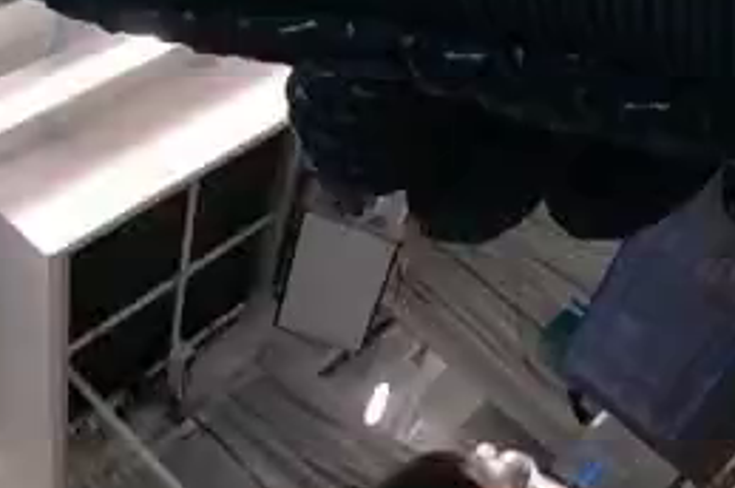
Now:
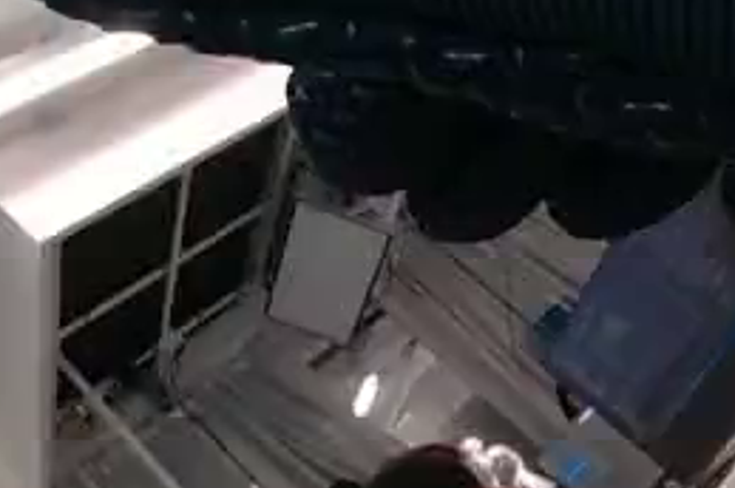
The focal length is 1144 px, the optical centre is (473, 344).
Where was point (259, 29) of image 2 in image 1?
on the gripper
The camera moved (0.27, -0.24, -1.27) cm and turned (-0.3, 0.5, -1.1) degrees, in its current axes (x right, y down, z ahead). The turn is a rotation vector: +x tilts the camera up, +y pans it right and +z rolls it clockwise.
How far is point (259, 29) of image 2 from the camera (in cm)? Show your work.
Same point in image 1: it moves with the camera, so can't triangulate
Depth ≈ 8.4 cm
